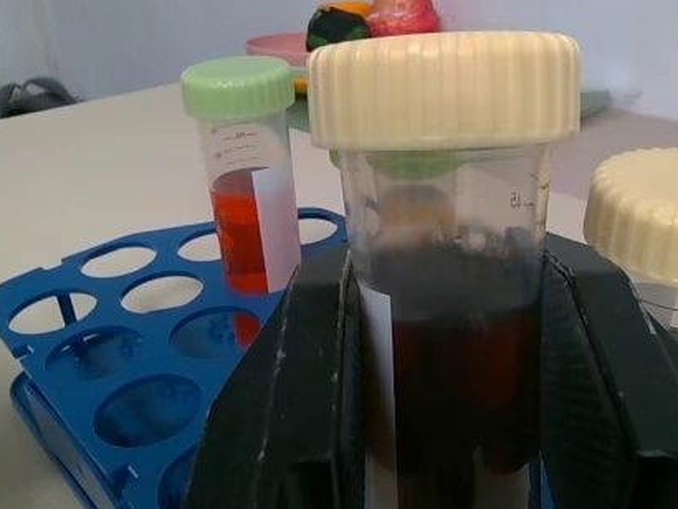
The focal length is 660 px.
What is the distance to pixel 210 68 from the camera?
0.698 ft

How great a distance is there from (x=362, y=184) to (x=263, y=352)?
0.071 ft

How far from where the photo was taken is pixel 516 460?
81mm

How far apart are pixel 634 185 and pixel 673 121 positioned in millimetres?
477

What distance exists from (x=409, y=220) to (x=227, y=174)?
0.474 feet

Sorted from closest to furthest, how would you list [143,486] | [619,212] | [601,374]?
[601,374]
[619,212]
[143,486]

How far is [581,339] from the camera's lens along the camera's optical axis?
0.066 meters

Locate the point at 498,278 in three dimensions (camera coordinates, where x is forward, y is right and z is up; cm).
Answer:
(7.3, 1.8, -0.3)

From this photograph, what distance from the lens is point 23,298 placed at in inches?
8.63

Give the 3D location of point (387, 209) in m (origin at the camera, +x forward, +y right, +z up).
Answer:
(0.073, 0.005, 0.005)

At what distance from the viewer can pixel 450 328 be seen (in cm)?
7.4

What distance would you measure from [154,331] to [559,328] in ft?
0.484

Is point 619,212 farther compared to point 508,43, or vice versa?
point 619,212

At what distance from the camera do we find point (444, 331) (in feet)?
0.243

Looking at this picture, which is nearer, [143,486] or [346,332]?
[346,332]

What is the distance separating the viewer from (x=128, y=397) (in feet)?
0.590

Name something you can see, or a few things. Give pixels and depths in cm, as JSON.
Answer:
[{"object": "dark brown tube", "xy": [448, 326], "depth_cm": 7.4}]

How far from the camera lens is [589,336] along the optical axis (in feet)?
0.217
